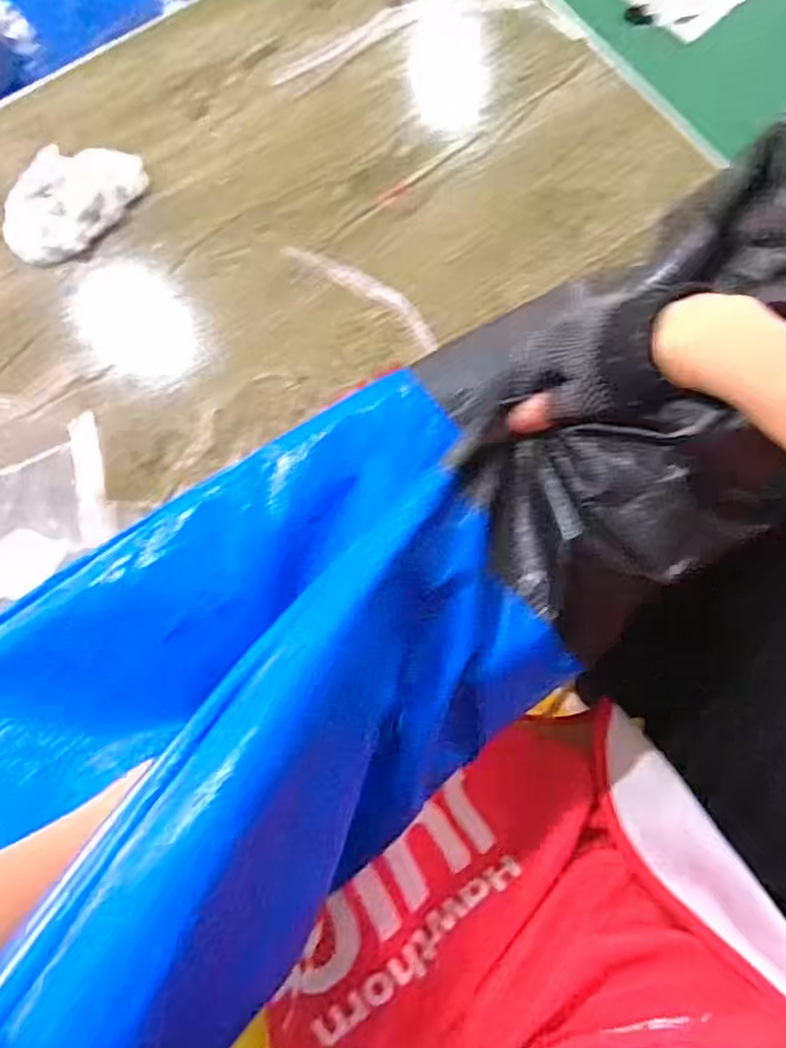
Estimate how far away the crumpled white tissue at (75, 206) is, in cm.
51.0
